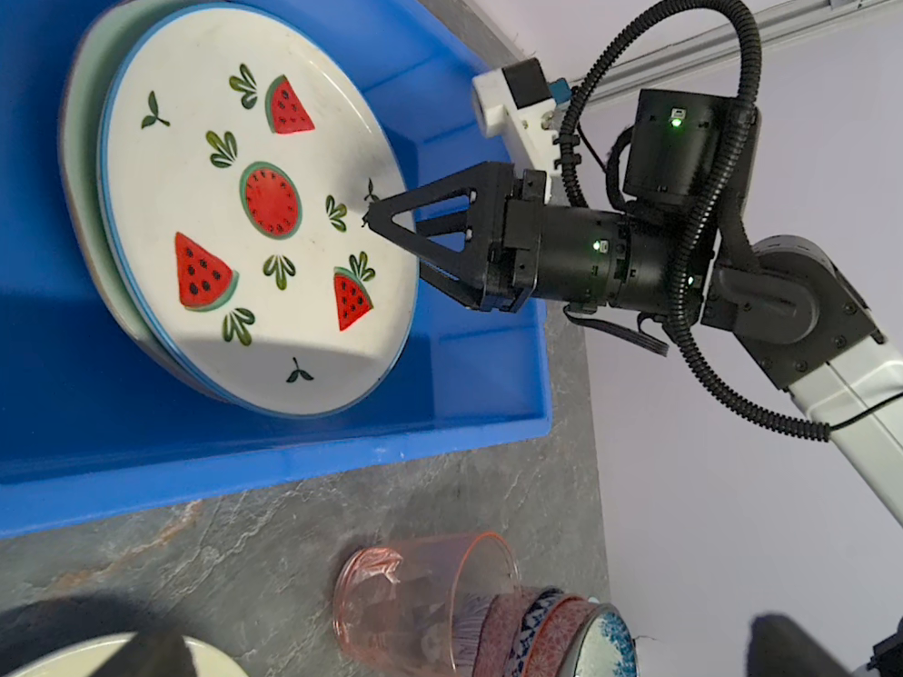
(1) Operator check: the pale green plate at <83, 149> left or right of TCP?
Solution: Left.
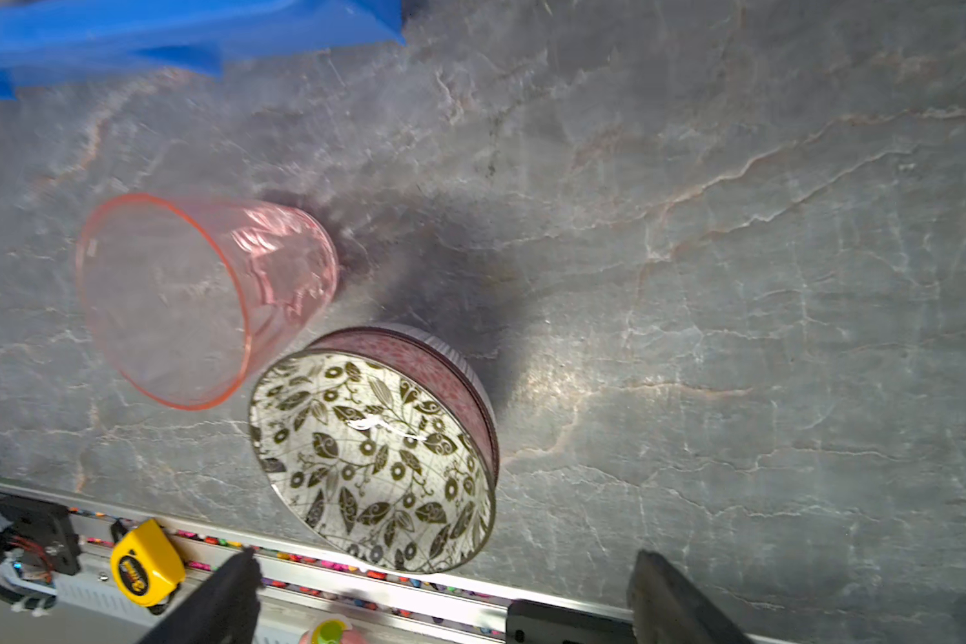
(2) Operator check: the leaf-patterned bowl at <374, 453> left or right of TCP?
Solution: Left.
